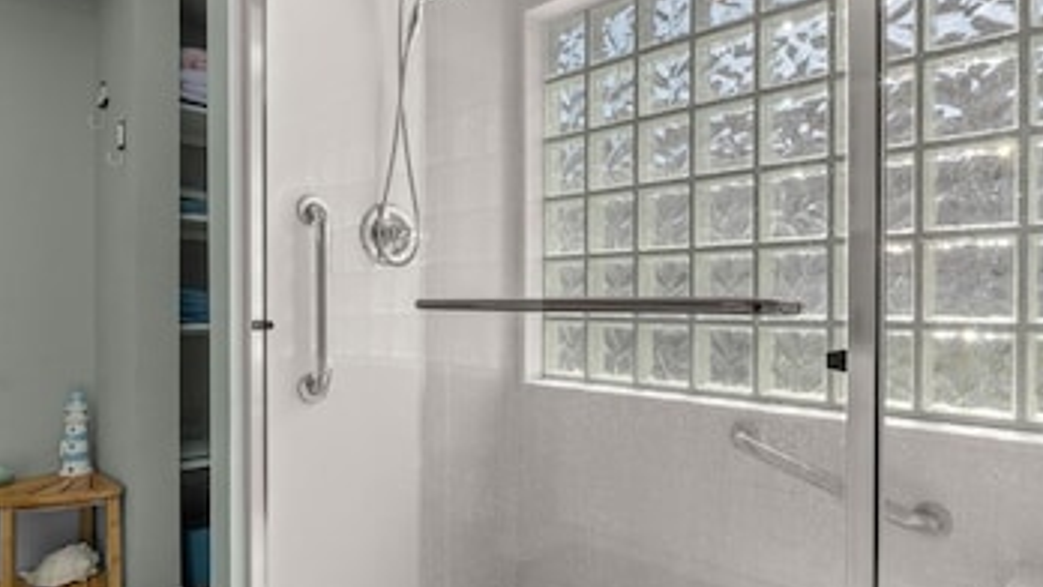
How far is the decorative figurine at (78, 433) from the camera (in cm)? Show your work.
Edge pixels: (76, 390), (75, 477)
Actual size ≈ 31.0 cm
Apparent size = sqrt((76 - 75)^2 + (477 - 390)^2) = 87 px
Focal length ≈ 740 px
Distance from the camera = focal length * actual size / apparent size = 740 * 31.0 / 87 = 263.7 cm
